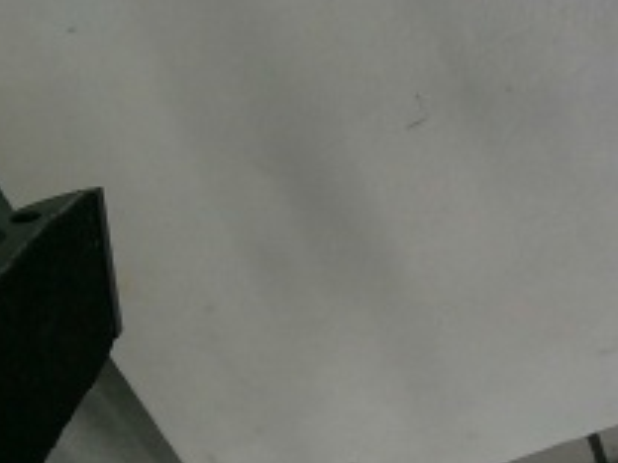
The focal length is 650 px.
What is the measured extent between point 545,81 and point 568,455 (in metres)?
0.773

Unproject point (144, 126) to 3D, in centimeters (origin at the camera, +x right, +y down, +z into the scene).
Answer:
(-3.8, -2.5, 15.1)

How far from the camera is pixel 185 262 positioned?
16.4 centimetres

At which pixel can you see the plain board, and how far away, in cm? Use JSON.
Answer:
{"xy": [435, 54], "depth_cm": 14.2}

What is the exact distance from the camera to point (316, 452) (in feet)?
0.605

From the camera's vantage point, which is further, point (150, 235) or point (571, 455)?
point (571, 455)

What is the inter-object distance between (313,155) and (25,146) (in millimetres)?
68

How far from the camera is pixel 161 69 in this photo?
0.146 metres

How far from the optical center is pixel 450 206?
0.511 ft

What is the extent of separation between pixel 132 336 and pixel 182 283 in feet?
0.068

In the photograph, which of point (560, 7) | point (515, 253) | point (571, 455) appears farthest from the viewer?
point (571, 455)

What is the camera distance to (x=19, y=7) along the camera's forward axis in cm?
14.3

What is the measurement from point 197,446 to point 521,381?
0.090m

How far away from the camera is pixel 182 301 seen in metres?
0.168

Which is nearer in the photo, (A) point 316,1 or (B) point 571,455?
(A) point 316,1

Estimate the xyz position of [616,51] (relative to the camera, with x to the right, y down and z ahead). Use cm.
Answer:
(7.0, -4.1, 14.0)

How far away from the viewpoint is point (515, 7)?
13.8 cm

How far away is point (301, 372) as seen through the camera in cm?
17.5
